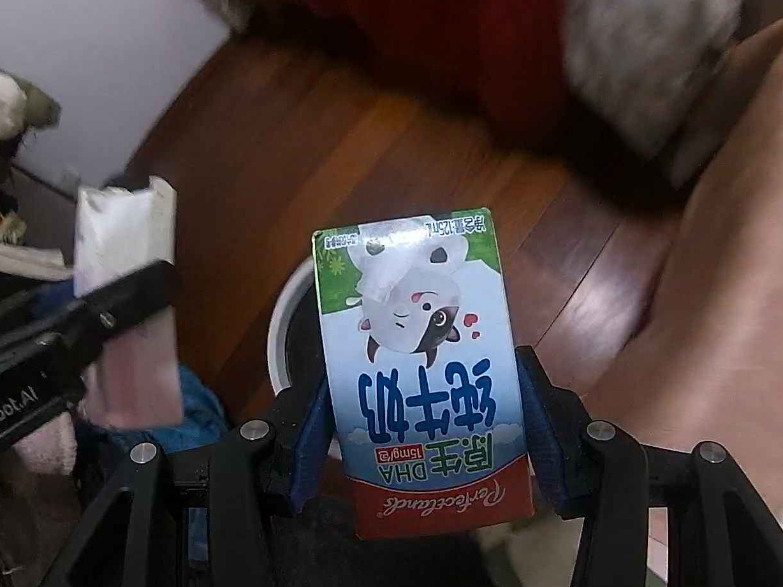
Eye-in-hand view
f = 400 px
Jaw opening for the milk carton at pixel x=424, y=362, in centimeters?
4.9
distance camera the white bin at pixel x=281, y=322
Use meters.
0.436
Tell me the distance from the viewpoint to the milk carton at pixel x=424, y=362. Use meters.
0.097
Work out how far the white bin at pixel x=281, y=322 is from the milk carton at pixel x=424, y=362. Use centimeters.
38.3
